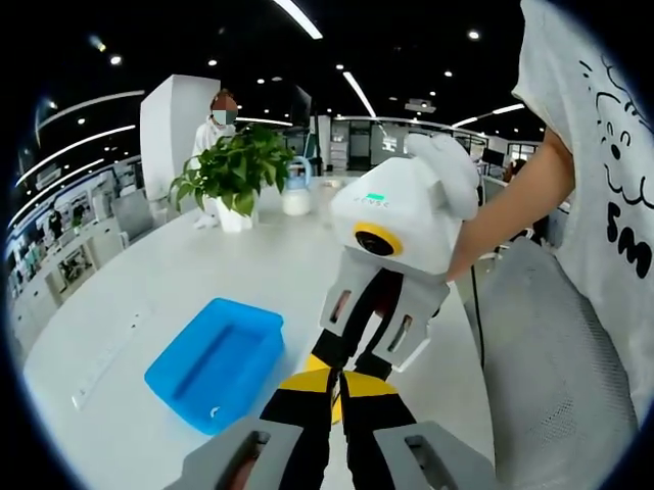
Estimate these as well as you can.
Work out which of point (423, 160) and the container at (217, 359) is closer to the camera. Point (423, 160).
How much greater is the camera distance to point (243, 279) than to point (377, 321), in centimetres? About 9.4 cm.
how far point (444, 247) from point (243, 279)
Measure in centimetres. About 40.2 cm.
